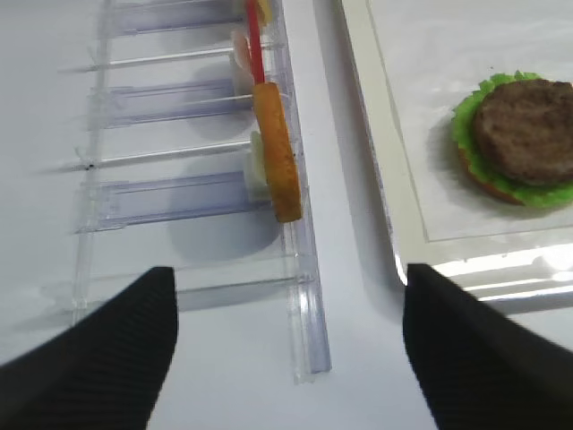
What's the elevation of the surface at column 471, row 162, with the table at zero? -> about 2.4 centimeters
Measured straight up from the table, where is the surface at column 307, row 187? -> about 0.0 centimeters
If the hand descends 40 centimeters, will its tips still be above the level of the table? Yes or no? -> no
